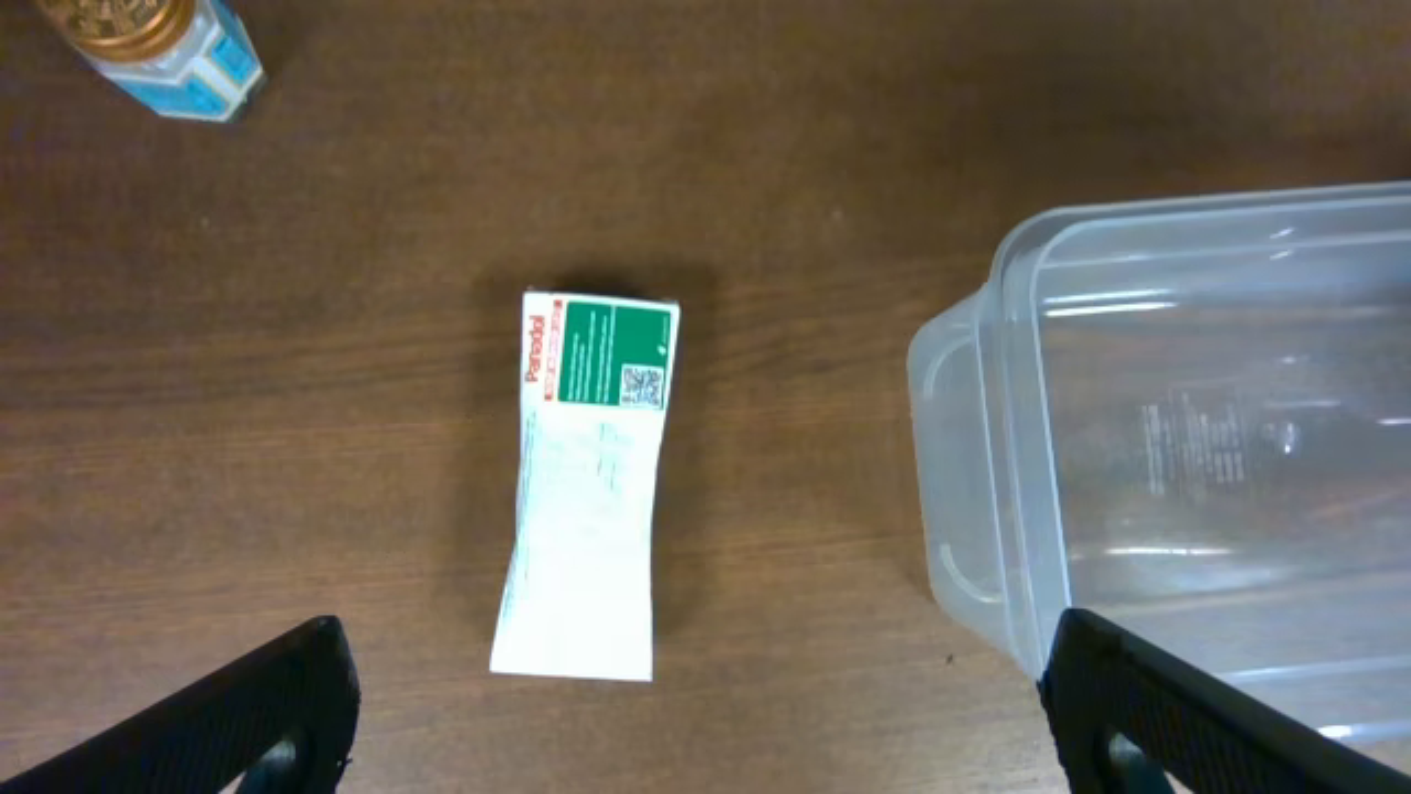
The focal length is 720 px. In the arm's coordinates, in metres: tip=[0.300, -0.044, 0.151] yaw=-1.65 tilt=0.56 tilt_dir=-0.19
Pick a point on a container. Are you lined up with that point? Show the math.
Container: pixel (1162, 376)
Going straight down, the gripper lands at: (674, 540)
Error right in the image ≈ 0.189 m
Error up in the image ≈ 0.064 m
Image right, in the arm's axes = (cos(yaw), sin(yaw)) = (cos(-1.65), sin(-1.65)) = (-0.079, -0.997)
Image up, in the arm's axes = (-sin(yaw), cos(yaw)) = (0.997, -0.079)
Move = error right × image right + error up × image up = 0.189 × (-0.079, -0.997) + 0.064 × (0.997, -0.079) = (0.049, -0.193) m
Goal = tip + move = (0.300, -0.044) + (0.049, -0.193) = (0.349, -0.237) m
Length of the move = √(0.049² + (-0.193)²) = 0.199 m
Lined up (within 0.02 m)? 0.199 ≥ 0.02, so no
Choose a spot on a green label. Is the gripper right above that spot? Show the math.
Green label: pixel (614, 334)
Going straight down, the gripper lands at: (674, 540)
Error right in the image ≈ -0.020 m
Error up in the image ≈ 0.069 m
Image right, in the arm's axes = (cos(yaw), sin(yaw)) = (cos(-1.65), sin(-1.65)) = (-0.079, -0.997)
Image up, in the arm's axes = (-sin(yaw), cos(yaw)) = (0.997, -0.079)
Move = error right × image right + error up × image up = -0.020 × (-0.079, -0.997) + 0.069 × (0.997, -0.079) = (0.070, 0.014) m
Goal = tip + move = (0.300, -0.044) + (0.070, 0.014) = (0.370, -0.030) m
Length of the move = √(0.070² + 0.014²) = 0.071 m
Lined up (within 0.02 m)? 0.071 ≥ 0.02, so no
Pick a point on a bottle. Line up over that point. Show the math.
Bottle: pixel (168, 47)
Going straight down, the gripper lands at: (674, 540)
Error right in the image ≈ -0.158 m
Error up in the image ≈ 0.152 m
Image right, in the arm's axes = (cos(yaw), sin(yaw)) = (cos(-1.65), sin(-1.65)) = (-0.079, -0.997)
Image up, in the arm's axes = (-sin(yaw), cos(yaw)) = (0.997, -0.079)
Move = error right × image right + error up × image up = -0.158 × (-0.079, -0.997) + 0.152 × (0.997, -0.079) = (0.164, 0.146) m
Goal = tip + move = (0.300, -0.044) + (0.164, 0.146) = (0.464, 0.102) m
Length of the move = √(0.164² + 0.146²) = 0.220 m
Lined up already (within 0.02 m)? 0.220 ≥ 0.02, so no
